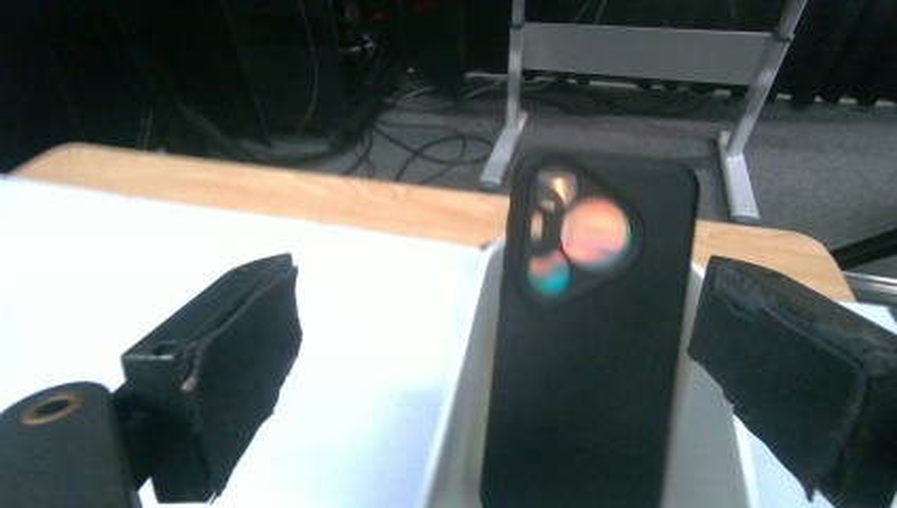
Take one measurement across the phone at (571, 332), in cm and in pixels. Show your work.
Physical size ≈ 7.3 cm
Opposite edges: (501, 325), (678, 343)
Size in pixels = sqrt((678 - 501)^2 + (343 - 325)^2) = 178 px
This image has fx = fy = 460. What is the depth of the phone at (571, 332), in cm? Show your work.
Depth = focal length * physical size / size in pixels = 460 * 7.3 / 178 = 18.9 cm
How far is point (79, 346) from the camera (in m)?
0.299
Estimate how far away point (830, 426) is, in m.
0.065
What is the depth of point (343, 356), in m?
0.285
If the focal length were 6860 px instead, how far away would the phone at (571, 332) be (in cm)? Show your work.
Depth = focal length * physical size / size in pixels = 6860 * 7.3 / 178 = 281.3 cm
